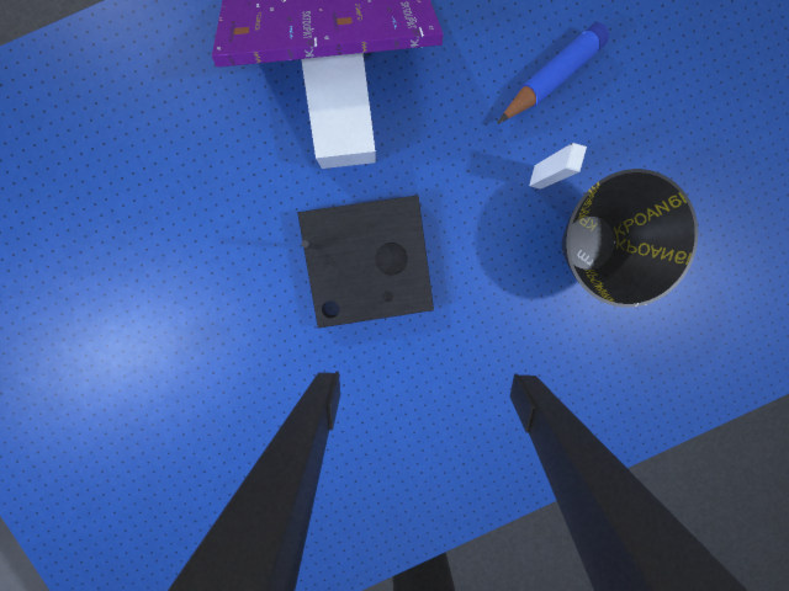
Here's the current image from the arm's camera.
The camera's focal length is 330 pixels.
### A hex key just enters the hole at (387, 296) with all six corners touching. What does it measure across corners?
Around 1cm.

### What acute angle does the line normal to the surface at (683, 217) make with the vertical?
Around 67°.

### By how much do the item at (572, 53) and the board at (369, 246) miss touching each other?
Around 8cm.

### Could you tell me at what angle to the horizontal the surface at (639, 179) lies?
Around 65°.

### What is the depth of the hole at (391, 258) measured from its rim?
Around 1cm.

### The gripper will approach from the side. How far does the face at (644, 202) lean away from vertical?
Around 27°.

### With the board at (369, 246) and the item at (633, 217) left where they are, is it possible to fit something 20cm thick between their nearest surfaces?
No.

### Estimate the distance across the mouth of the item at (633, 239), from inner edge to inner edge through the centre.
Around 9cm.

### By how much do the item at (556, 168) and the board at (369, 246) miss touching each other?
Around 10cm.

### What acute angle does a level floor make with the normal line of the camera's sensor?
Around 83°.

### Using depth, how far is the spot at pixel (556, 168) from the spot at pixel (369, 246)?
Around 15cm.

